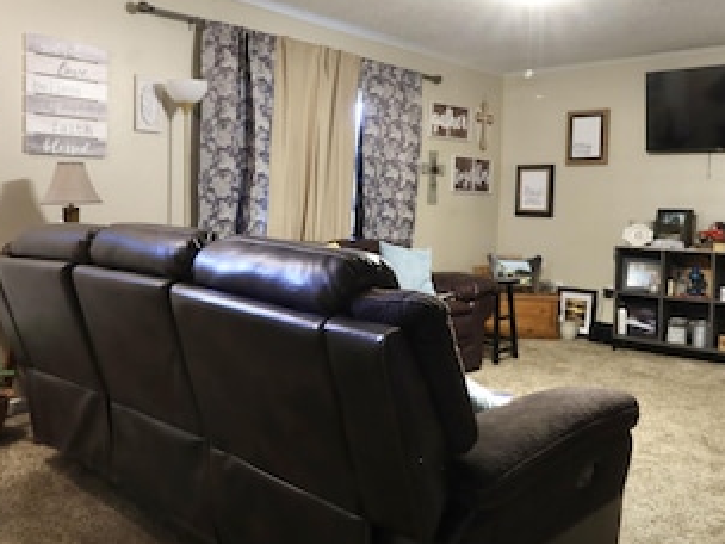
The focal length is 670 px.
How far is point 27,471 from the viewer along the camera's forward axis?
2.68 metres

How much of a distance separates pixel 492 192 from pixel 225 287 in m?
5.01

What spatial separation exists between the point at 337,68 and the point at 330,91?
0.19 meters

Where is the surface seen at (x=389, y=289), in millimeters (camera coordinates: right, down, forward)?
(56, 34, 1417)

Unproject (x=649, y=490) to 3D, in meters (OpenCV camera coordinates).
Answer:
(1.12, 0.85, 2.71)

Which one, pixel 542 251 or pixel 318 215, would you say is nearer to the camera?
pixel 318 215

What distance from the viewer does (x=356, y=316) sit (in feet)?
4.42

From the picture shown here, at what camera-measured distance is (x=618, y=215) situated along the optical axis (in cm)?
569

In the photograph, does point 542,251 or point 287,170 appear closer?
point 287,170

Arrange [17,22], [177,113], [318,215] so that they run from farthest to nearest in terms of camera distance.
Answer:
[318,215]
[177,113]
[17,22]

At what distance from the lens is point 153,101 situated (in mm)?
3811

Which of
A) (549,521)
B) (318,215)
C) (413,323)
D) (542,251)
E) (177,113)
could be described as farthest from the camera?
(542,251)

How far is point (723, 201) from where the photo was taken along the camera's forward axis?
17.0 ft

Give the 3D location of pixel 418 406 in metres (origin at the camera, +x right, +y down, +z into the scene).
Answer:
(0.10, 0.25, 1.30)

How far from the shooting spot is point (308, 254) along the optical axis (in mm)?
1470

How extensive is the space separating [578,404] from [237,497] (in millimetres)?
916

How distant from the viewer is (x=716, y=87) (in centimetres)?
506

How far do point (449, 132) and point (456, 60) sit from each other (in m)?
0.64

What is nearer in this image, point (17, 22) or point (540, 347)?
point (17, 22)

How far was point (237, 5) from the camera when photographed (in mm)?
4179

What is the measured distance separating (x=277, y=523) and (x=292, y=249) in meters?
0.70

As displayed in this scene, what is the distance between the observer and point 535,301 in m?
5.60

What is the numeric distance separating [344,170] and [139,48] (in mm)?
1704
